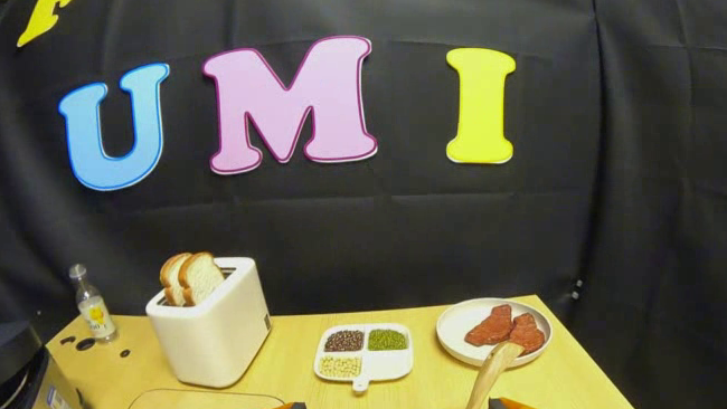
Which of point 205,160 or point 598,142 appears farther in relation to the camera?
point 598,142

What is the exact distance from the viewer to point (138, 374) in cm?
48.9

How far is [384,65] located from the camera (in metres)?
0.724

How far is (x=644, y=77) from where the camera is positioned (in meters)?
0.649

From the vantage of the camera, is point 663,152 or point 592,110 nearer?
point 663,152

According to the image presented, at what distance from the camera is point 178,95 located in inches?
26.61

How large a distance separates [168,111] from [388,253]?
61.9 centimetres

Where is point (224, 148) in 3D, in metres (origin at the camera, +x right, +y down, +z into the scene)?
(-0.294, -0.142, 0.715)

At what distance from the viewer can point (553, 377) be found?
0.420 metres

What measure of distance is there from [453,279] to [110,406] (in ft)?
2.648

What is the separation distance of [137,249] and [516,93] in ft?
3.246

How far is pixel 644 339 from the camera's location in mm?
639

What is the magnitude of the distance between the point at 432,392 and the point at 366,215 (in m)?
0.449

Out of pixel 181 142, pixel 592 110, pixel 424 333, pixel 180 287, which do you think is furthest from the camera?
pixel 592 110

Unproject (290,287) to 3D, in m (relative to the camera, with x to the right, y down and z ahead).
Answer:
(-0.171, 0.213, 0.792)

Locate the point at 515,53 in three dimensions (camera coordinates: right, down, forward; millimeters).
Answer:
(355, -435, 753)

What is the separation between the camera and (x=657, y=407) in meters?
0.532

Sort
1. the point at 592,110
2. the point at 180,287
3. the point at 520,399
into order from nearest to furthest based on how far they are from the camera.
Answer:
the point at 520,399
the point at 180,287
the point at 592,110

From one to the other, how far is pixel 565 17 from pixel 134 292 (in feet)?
4.555

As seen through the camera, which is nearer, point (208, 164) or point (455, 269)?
point (208, 164)

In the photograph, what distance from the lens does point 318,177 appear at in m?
0.753

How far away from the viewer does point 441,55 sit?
0.735 m

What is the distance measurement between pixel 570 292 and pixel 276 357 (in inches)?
33.35
